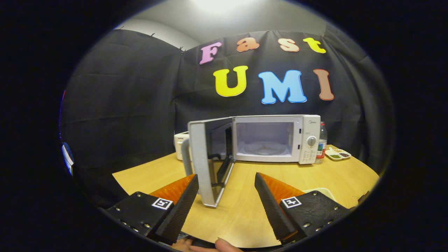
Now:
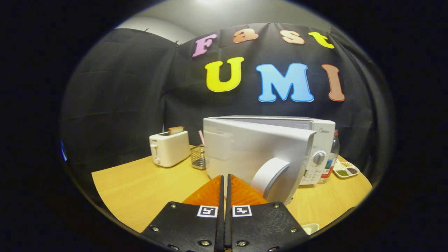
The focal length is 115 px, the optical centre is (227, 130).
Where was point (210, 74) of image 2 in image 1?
[219, 81]
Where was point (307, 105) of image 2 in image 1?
[301, 105]
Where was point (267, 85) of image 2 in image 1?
[268, 89]
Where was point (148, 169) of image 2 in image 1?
[175, 164]
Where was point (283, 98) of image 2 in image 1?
[282, 100]
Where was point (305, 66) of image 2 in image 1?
[299, 72]
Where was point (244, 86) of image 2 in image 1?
[249, 91]
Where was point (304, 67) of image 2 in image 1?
[298, 73]
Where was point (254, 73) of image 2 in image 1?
[257, 80]
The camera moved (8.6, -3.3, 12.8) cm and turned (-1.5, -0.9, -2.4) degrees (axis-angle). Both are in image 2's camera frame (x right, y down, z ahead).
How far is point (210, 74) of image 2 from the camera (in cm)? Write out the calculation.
Match in image 1: (219, 81)
Lens distortion: too large to triangulate
Depth ≈ 75.7 cm
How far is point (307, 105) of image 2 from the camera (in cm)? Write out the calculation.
Match in image 1: (301, 105)
Lens distortion: too large to triangulate
Depth ≈ 53.0 cm
